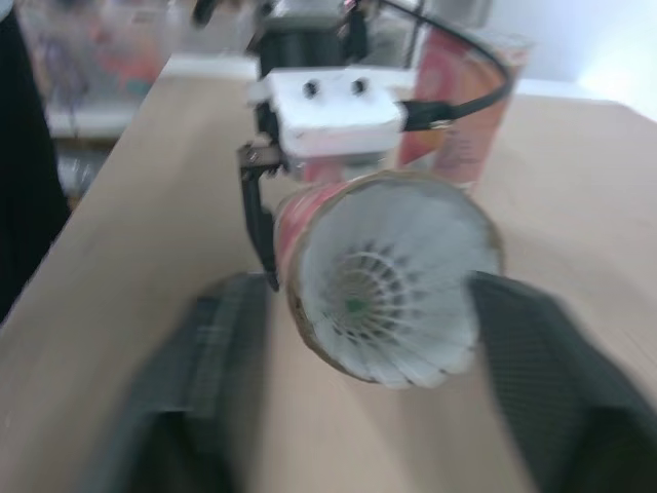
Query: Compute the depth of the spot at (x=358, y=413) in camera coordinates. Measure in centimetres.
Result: 19.5
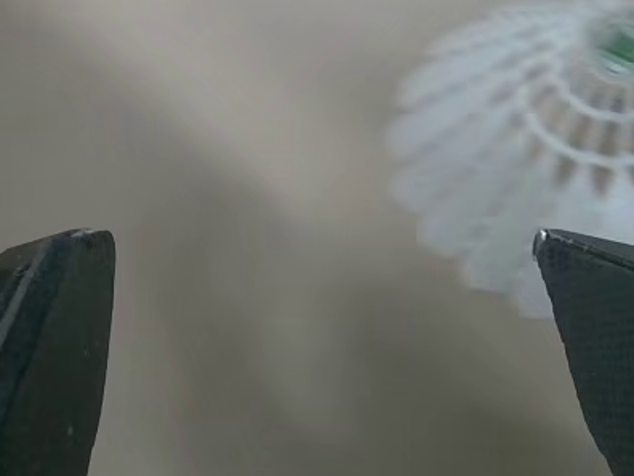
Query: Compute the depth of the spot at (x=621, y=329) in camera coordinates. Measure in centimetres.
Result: 8.3
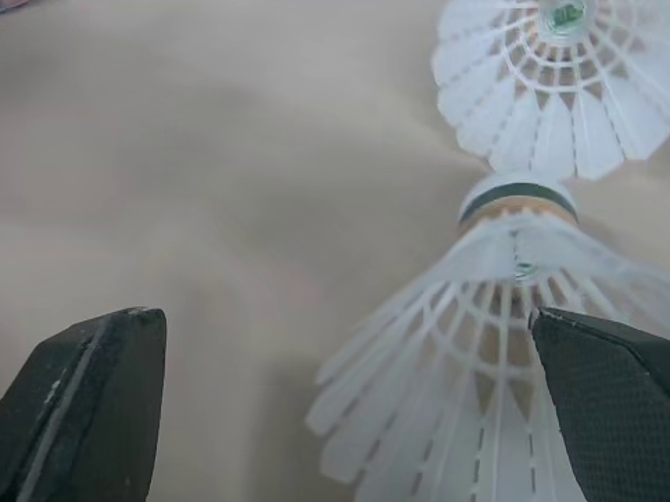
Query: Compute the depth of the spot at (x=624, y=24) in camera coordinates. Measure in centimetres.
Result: 15.8
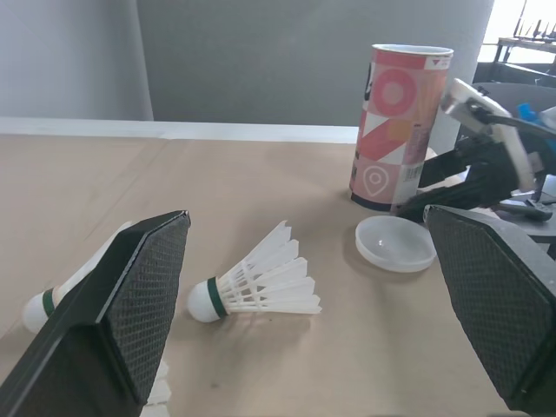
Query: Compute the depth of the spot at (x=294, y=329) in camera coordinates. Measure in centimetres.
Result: 21.3
